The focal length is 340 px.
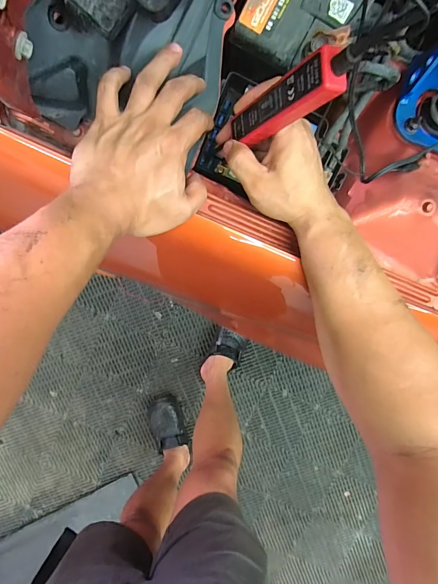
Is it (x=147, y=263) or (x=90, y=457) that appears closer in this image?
(x=147, y=263)

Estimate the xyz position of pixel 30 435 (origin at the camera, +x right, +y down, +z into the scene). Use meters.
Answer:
(-0.685, 0.521, 1.234)

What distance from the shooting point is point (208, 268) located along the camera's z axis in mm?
743

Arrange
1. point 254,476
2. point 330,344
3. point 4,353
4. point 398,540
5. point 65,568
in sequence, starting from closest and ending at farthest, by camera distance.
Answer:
1. point 4,353
2. point 398,540
3. point 330,344
4. point 65,568
5. point 254,476

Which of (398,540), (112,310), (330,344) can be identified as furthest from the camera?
(112,310)

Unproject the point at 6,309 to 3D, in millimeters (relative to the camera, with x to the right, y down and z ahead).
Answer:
(-116, 9, 186)

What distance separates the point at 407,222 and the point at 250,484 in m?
1.205

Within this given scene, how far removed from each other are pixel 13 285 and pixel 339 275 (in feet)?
0.880

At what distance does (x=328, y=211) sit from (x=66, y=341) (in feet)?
3.564

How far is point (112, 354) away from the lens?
1190 millimetres

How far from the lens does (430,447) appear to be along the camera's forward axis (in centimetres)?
27.3

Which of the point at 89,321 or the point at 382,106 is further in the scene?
the point at 89,321

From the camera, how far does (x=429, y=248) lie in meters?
0.441

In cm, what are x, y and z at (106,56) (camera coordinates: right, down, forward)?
(-10.9, -22.9, 33.6)

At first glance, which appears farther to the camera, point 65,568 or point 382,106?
point 65,568

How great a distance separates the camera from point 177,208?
314 millimetres

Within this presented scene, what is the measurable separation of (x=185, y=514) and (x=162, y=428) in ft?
1.923

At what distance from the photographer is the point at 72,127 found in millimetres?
356

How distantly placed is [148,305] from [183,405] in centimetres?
38.2

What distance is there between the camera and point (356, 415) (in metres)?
0.323

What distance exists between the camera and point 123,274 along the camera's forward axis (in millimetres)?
723

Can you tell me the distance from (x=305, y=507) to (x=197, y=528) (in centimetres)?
91.8

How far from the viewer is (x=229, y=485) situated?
686 mm
